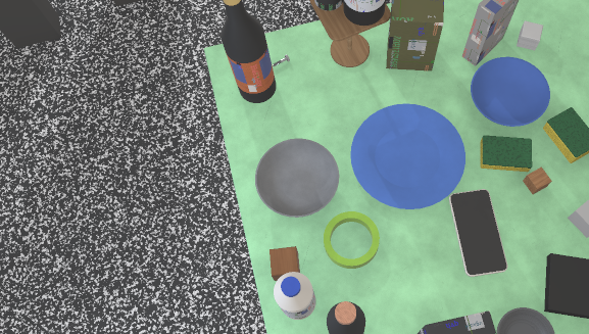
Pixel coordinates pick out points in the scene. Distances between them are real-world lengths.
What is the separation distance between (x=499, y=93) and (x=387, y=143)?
9.82 inches

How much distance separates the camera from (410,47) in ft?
3.75

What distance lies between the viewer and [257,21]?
105.0 centimetres

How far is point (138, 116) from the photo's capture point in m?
2.17

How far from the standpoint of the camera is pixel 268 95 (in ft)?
3.97

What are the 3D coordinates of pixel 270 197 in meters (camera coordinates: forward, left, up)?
(1.121, 0.045, -0.057)

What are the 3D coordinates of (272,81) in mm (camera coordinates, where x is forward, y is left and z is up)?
(1184, 43, 167)

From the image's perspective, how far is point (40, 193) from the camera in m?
2.09

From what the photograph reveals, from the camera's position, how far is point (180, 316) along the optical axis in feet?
6.21

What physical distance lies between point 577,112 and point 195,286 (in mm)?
1256

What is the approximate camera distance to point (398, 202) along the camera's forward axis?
1.10 meters

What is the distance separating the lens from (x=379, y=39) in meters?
1.25

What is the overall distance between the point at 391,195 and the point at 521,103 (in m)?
0.33

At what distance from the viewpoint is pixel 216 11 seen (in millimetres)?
2308

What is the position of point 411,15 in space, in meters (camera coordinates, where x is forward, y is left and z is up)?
(1.073, -0.210, 0.270)
